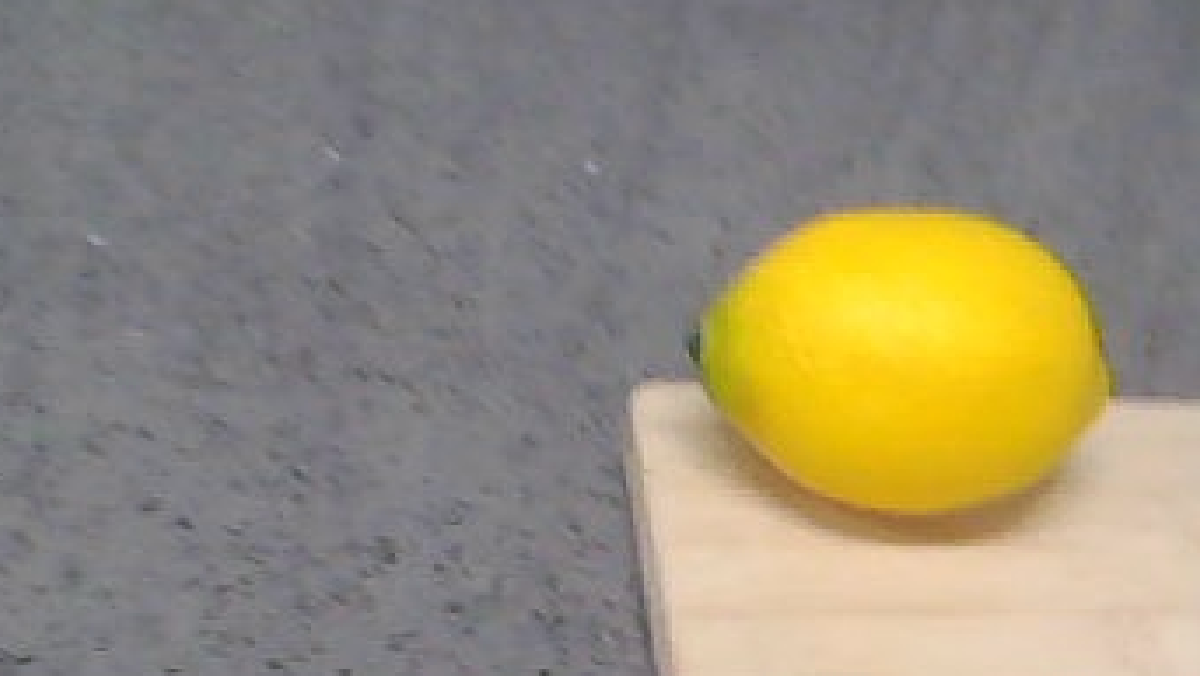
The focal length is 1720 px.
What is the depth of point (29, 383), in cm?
38.8
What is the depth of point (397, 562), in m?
0.371
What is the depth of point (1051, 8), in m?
0.646
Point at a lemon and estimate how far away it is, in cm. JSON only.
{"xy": [904, 359], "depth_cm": 34.6}
